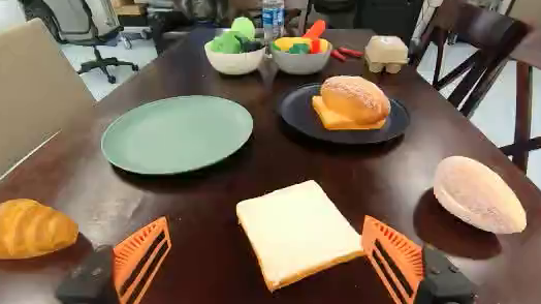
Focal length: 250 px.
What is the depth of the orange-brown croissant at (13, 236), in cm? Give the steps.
Actual size: about 6.5 cm
Endpoints: (13, 200), (13, 260)
Size in pixels = 260 - 200 = 60 px
Distance = focal length * actual size / size in pixels = 250 * 6.5 / 60 = 27.1 cm
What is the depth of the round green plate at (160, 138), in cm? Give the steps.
Actual size: about 25.3 cm
Endpoints: (101, 148), (252, 123)
Size in pixels = sqrt((252 - 101)^2 + (148 - 123)^2) = 153 px
Distance = focal length * actual size / size in pixels = 250 * 25.3 / 153 = 41.3 cm
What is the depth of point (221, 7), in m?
2.496
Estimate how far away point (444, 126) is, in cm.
46.5
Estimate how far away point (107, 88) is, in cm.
252.5
